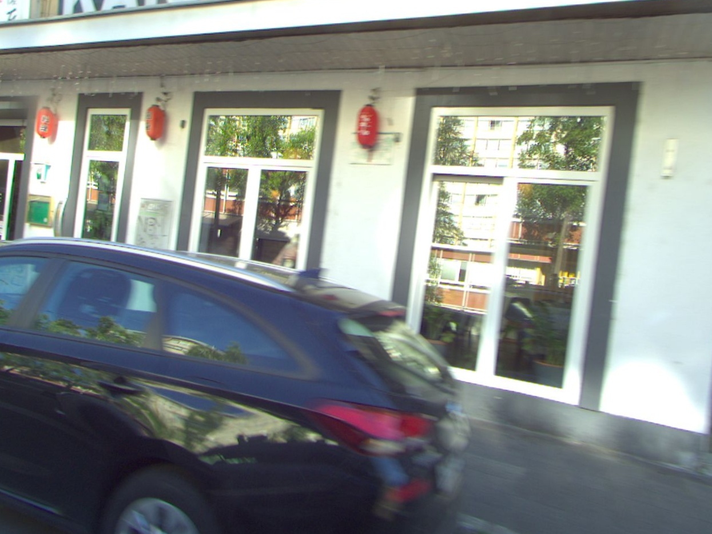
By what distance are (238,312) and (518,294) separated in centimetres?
929

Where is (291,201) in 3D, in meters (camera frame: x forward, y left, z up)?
(15.55, 1.80, 1.75)

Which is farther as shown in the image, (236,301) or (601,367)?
(601,367)

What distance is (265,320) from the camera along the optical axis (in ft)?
7.56

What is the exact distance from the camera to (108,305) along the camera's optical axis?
252 centimetres

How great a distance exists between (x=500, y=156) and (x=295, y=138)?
391cm

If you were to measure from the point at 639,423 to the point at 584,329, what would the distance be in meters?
0.93

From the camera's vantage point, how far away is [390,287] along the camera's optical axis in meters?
6.46

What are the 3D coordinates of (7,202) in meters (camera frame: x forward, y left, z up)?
(9.52, 6.31, 1.13)

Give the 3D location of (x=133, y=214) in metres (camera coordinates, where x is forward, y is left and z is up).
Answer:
(7.73, 3.18, 0.72)

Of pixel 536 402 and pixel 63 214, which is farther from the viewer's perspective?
pixel 63 214

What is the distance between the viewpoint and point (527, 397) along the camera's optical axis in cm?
592

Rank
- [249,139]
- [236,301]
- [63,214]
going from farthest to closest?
1. [249,139]
2. [63,214]
3. [236,301]

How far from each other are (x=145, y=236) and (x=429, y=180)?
401 cm

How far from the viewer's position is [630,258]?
5.69 meters

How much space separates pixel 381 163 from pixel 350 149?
42 centimetres

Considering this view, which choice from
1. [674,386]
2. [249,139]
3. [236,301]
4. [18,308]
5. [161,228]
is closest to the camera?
[236,301]

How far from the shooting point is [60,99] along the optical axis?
8.31m

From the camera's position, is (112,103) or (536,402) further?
(112,103)

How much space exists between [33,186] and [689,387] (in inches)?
352

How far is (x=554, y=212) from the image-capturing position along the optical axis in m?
10.8

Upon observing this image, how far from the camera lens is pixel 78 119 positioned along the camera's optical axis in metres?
8.09

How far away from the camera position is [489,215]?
11203mm
